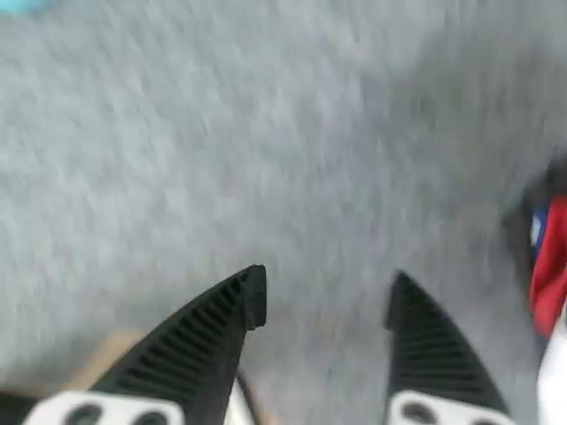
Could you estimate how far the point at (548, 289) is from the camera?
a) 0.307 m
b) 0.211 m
b)
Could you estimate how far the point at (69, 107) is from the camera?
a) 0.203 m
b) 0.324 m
a)
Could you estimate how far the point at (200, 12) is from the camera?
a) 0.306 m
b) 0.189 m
b)
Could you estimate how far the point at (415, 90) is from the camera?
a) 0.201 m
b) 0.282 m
a)
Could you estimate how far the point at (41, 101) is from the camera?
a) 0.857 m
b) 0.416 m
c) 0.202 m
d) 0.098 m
c)
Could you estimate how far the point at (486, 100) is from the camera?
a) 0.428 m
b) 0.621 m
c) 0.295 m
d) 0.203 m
d)
